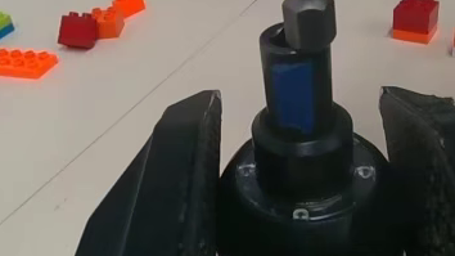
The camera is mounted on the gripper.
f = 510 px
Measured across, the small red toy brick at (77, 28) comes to 3.4 cm.
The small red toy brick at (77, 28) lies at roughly 44.8 cm from the camera.
